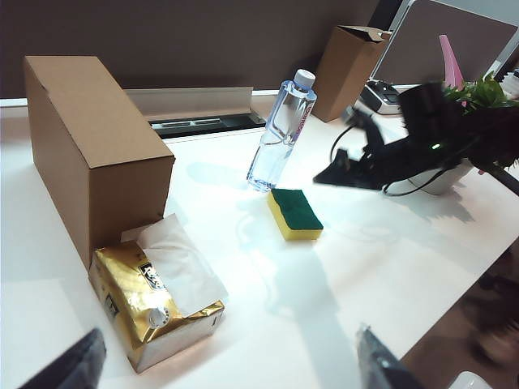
> Shifting the gripper to the camera's left: is that moving closer to the gold tissue pack?
a: no
b: yes
b
> Does dragging the gold tissue pack rightward take it away from the middle of the image?
a: yes
b: no
b
